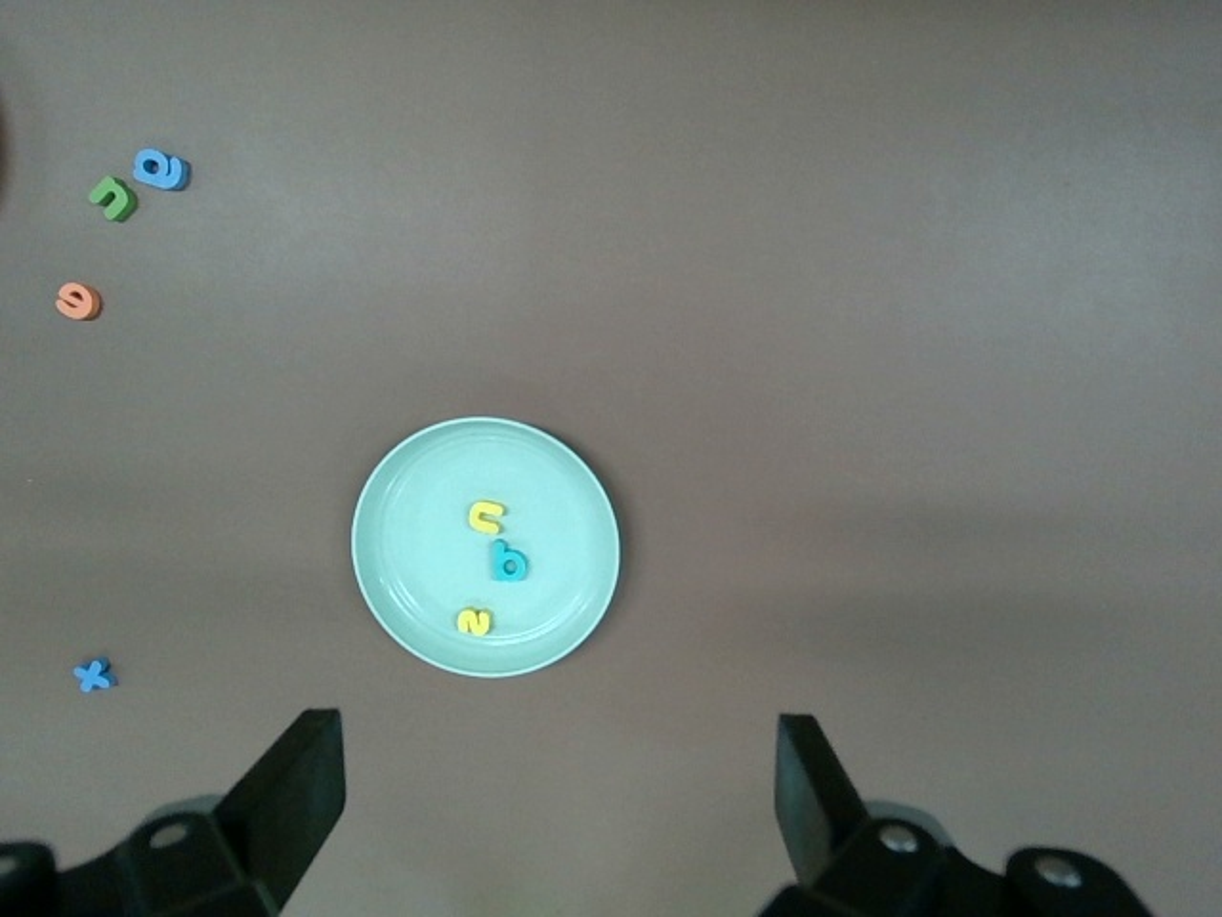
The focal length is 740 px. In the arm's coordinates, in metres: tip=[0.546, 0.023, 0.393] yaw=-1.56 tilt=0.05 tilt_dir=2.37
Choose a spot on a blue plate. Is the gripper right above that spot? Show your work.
Blue plate: pixel (434, 568)
Where the gripper would land: (613, 462)
Error right in the image ≈ -0.139 m
Error up in the image ≈ -0.080 m
Image right, in the arm's axes = (cos(yaw), sin(yaw)) = (cos(-1.56), sin(-1.56)) = (0.011, -1.000)
Image up, in the arm's axes = (-sin(yaw), cos(yaw)) = (1.000, 0.011)
Move = error right * image right + error up * image up = -0.139 * (0.011, -1.000) + (-0.080) * (1.000, 0.011) = (-0.082, 0.138) m
New position = tip + move = (0.546, 0.023) + (-0.082, 0.138) = (0.464, 0.161) m
Distance to move = sqrt((-0.082)^2 + 0.138^2) = 0.161 m
Lined up (within 0.02 m)? 0.161 >= 0.02, so no
